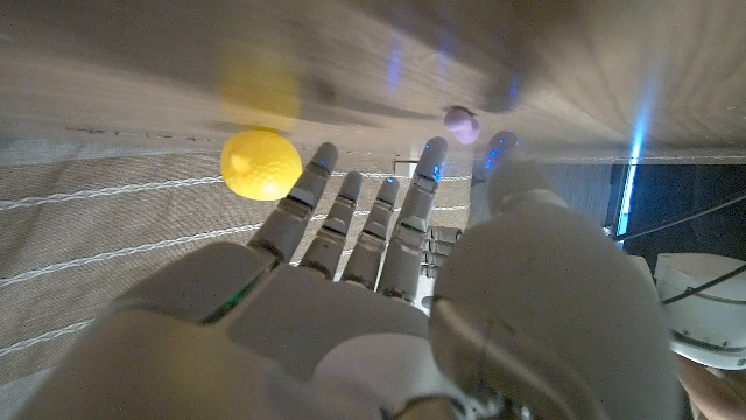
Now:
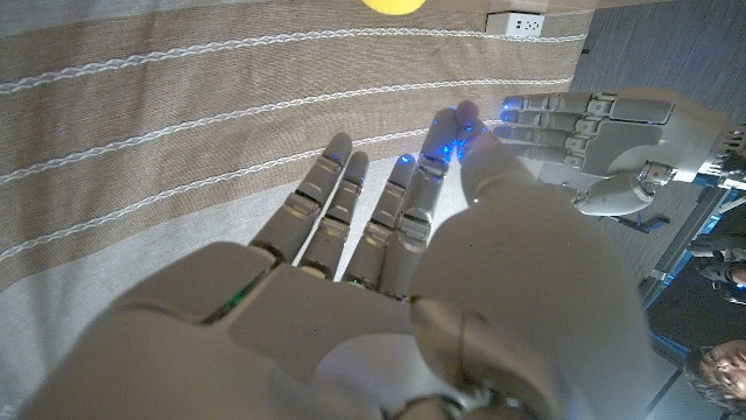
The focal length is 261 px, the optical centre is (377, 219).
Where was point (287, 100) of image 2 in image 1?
[206, 232]
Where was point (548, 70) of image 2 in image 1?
[449, 200]
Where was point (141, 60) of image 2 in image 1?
[38, 201]
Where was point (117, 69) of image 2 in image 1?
[2, 210]
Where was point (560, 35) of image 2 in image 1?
[452, 176]
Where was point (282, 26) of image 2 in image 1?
[209, 171]
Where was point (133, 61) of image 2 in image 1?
[27, 202]
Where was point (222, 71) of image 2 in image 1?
[135, 209]
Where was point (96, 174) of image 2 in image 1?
out of view
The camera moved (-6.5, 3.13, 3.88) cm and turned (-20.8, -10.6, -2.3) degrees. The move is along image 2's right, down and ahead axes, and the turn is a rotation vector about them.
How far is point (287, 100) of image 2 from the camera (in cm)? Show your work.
Same point in image 1: (206, 232)
Lens distortion: small, but non-square pixels can throw off triangulation
Depth by eye ≈ 53.5 cm
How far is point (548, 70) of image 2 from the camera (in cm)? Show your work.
Same point in image 1: (449, 200)
Lens distortion: small, but non-square pixels can throw off triangulation
Depth by eye ≈ 77.8 cm
